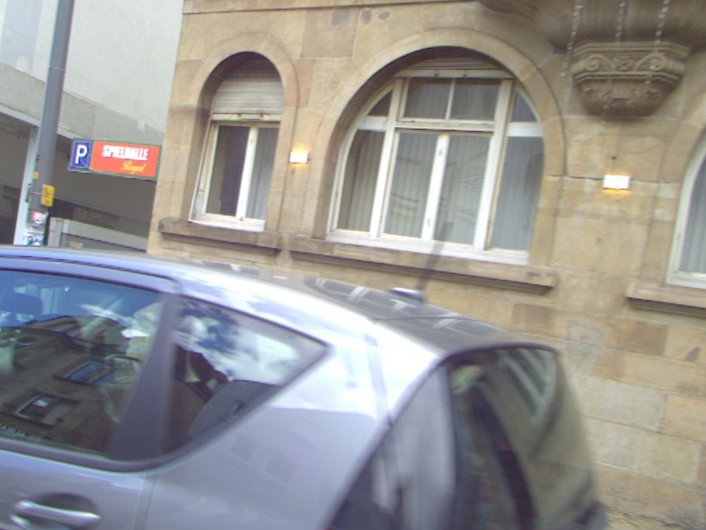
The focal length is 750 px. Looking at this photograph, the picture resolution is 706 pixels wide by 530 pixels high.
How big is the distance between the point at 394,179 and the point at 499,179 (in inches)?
42.4

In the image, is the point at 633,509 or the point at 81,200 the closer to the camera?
the point at 633,509

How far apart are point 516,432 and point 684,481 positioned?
4061 millimetres

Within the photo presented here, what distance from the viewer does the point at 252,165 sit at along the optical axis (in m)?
7.90

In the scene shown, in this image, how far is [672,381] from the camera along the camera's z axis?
226 inches

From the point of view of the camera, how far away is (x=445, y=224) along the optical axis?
7.41 metres

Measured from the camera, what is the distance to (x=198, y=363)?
1641 mm

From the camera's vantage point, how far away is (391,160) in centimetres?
718

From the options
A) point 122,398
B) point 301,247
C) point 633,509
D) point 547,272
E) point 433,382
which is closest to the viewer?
point 433,382

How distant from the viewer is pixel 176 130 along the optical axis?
26.2 ft

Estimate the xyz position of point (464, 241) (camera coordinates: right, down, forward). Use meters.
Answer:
(1.03, -0.21, 7.32)

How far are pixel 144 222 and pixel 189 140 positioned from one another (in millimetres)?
11729

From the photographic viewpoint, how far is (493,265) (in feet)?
22.0

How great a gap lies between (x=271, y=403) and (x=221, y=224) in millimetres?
5051

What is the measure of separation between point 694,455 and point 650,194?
1877 mm

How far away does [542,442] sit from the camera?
2.14m

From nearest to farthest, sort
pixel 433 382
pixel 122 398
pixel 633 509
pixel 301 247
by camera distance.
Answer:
pixel 433 382
pixel 122 398
pixel 633 509
pixel 301 247

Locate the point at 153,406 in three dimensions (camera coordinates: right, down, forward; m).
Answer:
(-0.94, 0.63, 3.40)

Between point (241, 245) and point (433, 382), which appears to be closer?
point (433, 382)

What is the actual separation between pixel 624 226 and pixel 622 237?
0.08m

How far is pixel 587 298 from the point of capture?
6.05 meters

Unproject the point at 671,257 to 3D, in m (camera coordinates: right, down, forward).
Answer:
(2.35, -0.04, 5.90)

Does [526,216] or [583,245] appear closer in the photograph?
[583,245]
